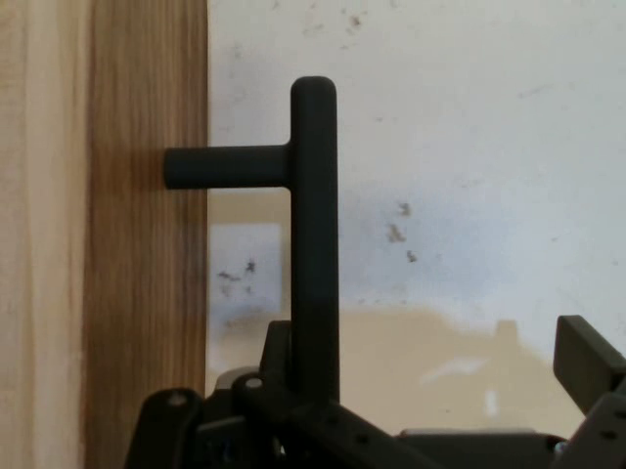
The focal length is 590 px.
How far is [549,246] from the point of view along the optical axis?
24.4cm

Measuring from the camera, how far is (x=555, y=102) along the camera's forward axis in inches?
9.82

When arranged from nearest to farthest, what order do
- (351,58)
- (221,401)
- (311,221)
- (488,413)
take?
(221,401) → (311,221) → (488,413) → (351,58)

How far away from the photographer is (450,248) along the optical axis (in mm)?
248

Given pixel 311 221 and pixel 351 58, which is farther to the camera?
pixel 351 58

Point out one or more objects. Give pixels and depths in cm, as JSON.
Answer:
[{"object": "handle", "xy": [313, 243], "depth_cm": 17.0}]

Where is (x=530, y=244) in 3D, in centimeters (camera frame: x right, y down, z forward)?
(8.9, 0.4, 24.5)

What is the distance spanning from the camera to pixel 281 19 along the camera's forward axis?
0.873ft

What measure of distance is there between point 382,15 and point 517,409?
0.578ft

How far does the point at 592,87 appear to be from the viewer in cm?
24.8

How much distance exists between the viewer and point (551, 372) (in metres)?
0.239

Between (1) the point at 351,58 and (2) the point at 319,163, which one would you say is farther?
(1) the point at 351,58

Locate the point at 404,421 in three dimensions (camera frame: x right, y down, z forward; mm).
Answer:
(37, 77, 244)

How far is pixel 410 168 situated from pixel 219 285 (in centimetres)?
9.7

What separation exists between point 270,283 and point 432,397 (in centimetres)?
8.2

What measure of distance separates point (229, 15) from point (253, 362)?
15.5 cm

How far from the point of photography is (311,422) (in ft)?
0.356

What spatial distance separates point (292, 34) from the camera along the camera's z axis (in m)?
0.265
